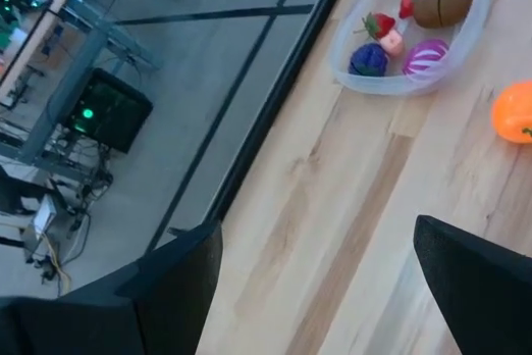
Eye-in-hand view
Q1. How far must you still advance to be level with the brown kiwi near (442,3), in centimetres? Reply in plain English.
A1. The approach-axis offset between the TCP and the brown kiwi near (442,3) is 31.3 cm.

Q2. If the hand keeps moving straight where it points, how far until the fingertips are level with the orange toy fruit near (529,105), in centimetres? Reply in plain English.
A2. Projected onto the approach axis, the distance from the fingertips to the orange toy fruit near (529,105) comes to 18.7 cm.

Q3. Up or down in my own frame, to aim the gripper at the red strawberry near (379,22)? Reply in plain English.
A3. In the gripper's own frame, pointing straight at the red strawberry near (379,22) requires the gripper to move up.

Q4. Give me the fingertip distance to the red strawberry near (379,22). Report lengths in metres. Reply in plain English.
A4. The red strawberry near (379,22) lies roughly 0.405 m from the fingertips.

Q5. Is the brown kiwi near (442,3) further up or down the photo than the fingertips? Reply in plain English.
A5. In the photo, the brown kiwi near (442,3) appears further up.

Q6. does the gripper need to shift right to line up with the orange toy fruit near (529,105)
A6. Yes.

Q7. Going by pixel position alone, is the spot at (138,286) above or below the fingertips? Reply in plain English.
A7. The spot at (138,286) appears below the fingertips in the 2D image.

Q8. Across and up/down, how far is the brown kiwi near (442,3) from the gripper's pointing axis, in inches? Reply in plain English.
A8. To center the brown kiwi near (442,3) on the tool axis, the gripper moves 6.4 in to the right and 4.4 in up.

